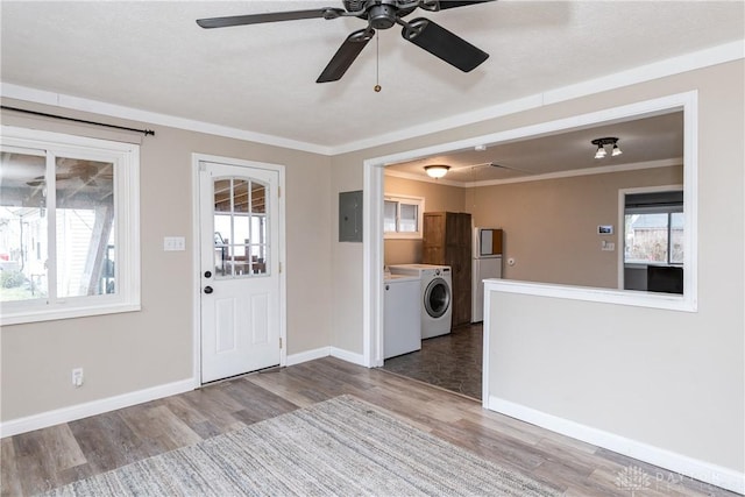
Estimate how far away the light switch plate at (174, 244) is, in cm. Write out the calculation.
Opposite edges: (163, 243), (185, 243)
Actual span: about 19.6 cm
Apparent span = 185 - 163 = 22 px
Focal length: about 400 px
Distance = focal length * actual span / apparent span = 400 * 19.6 / 22 = 356.4 cm
